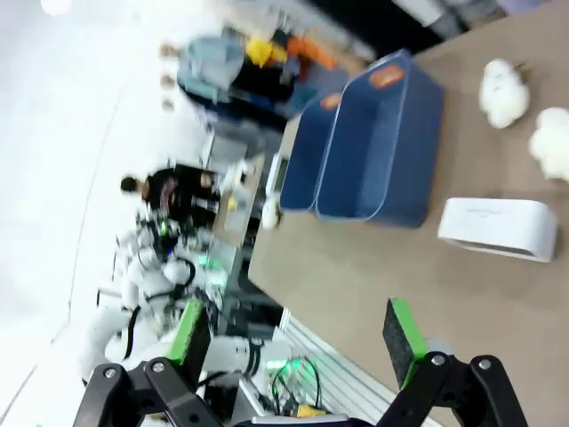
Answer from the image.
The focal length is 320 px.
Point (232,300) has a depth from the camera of 6.3ft.
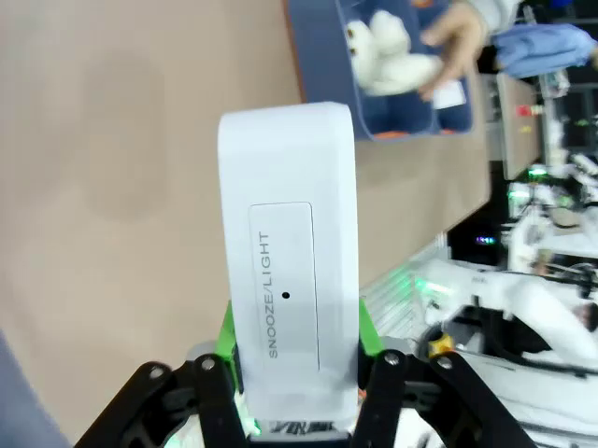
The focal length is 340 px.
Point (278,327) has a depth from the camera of 0.4ft.
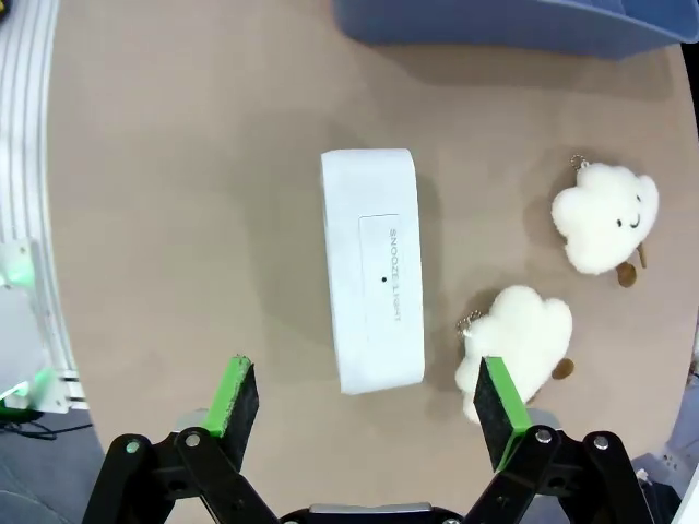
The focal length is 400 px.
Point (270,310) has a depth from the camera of 0.9ft.
